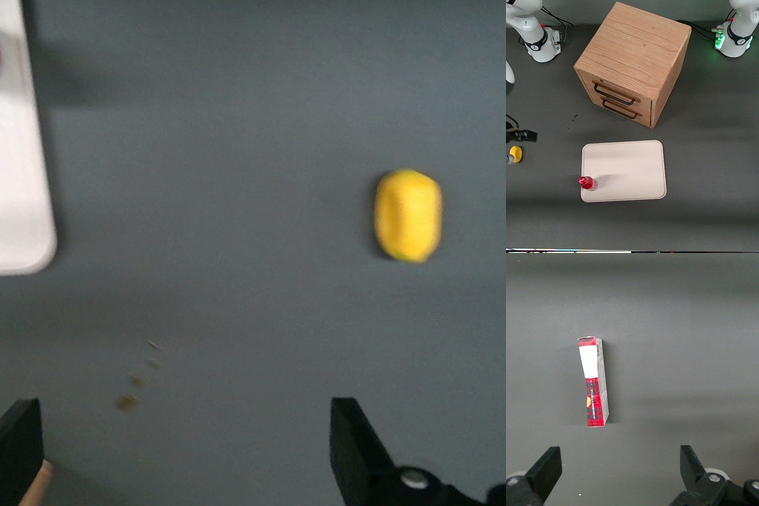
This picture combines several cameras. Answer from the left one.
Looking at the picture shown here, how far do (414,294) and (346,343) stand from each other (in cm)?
8.2

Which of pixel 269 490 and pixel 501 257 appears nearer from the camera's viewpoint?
pixel 501 257

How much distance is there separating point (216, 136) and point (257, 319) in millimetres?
181

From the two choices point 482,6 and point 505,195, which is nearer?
point 482,6

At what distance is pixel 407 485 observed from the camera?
97mm

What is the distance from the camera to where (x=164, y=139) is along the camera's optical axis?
1.400ft

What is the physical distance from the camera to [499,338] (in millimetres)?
520

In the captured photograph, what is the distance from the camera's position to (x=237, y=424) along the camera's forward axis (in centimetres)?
52.3

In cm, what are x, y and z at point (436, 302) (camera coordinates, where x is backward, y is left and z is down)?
(-50.1, -18.0, 4.9)

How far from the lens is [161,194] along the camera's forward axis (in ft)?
1.45

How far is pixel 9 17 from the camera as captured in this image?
382 mm

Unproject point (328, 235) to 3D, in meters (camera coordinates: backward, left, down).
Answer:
(-0.468, -0.070, -0.017)

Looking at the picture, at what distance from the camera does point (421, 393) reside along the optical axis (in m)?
0.53

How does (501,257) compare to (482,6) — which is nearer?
(482,6)

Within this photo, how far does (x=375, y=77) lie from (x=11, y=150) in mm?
325

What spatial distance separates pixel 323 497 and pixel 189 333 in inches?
9.93

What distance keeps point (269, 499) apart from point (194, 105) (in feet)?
1.42

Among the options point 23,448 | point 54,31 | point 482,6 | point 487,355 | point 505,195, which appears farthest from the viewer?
point 487,355

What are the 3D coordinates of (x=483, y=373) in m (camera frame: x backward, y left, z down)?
(-0.531, -0.237, 0.124)

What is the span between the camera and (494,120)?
451 millimetres

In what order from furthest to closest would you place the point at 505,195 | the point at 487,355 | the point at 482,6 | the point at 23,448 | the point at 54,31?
the point at 487,355 → the point at 505,195 → the point at 482,6 → the point at 54,31 → the point at 23,448

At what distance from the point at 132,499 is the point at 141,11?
0.50 meters

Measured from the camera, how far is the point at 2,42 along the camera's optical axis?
388 mm
